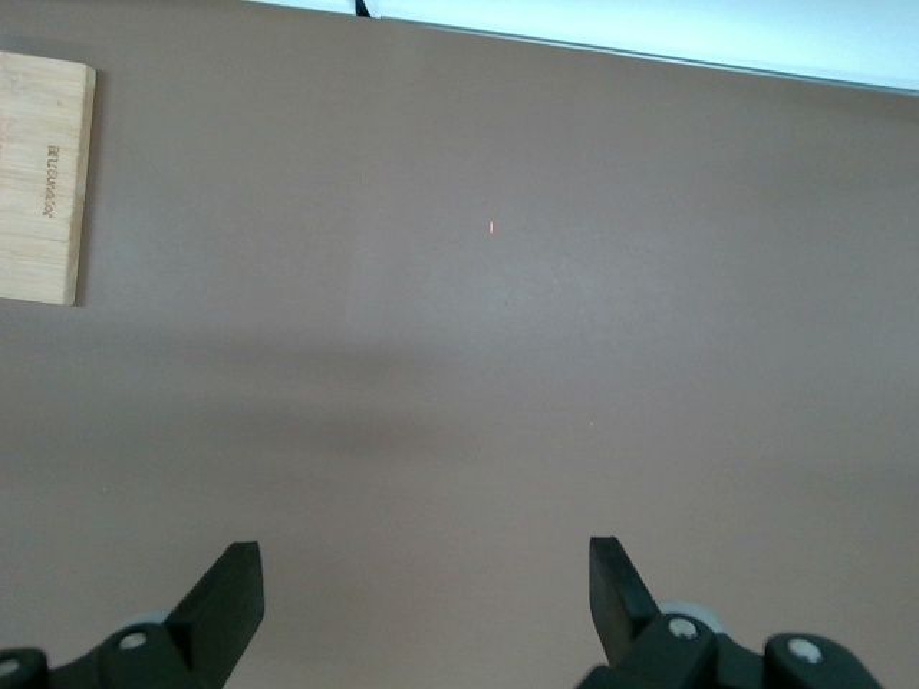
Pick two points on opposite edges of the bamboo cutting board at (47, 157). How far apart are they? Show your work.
True span ≈ 23.9 cm
Endpoints: (47, 59), (47, 302)
Span in the image = 302 − 59 = 243 px
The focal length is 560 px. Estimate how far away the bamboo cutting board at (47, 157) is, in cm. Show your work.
Depth = focal length × true span / span in the image = 560 × 23.9 / 243 = 55.1 cm
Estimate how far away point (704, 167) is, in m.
0.58
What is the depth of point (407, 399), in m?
0.59
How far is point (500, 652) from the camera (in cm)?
60.5
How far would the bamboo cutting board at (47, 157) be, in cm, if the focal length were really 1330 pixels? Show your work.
Depth = focal length × true span / span in the image = 1330 × 23.9 / 243 = 130.8 cm
